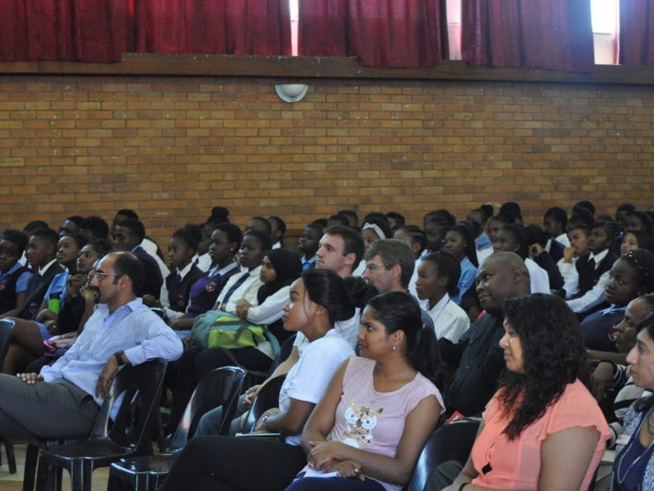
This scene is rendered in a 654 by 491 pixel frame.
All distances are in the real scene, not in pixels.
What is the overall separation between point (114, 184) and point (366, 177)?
2602 mm

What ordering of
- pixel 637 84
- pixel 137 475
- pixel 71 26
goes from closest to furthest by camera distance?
pixel 137 475, pixel 71 26, pixel 637 84

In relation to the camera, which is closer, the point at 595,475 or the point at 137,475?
the point at 595,475

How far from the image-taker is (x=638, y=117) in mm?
11308

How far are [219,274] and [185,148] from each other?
3464 mm

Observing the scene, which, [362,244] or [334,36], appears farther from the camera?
[334,36]

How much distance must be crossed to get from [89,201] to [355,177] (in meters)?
2.72

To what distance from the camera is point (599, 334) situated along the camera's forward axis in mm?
4712

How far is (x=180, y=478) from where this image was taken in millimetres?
3459

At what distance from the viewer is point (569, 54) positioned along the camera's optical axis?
10767 mm

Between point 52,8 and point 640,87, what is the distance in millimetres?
6400

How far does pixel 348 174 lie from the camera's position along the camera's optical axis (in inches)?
413

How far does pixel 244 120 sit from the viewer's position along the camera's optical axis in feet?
33.3

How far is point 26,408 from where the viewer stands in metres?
4.40

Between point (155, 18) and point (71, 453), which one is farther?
point (155, 18)

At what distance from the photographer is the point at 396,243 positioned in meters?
5.01

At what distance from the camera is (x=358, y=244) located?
552 centimetres

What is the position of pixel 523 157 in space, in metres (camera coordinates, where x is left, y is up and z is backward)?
(-2.17, 0.97, -10.99)

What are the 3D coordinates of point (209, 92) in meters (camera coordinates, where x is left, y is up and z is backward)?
(1.18, 1.53, -10.03)

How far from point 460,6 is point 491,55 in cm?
61

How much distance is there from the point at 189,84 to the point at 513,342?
7.51 m

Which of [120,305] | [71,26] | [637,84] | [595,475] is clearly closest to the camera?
[595,475]

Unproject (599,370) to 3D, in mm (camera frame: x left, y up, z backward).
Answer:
(-1042, -478, -3807)
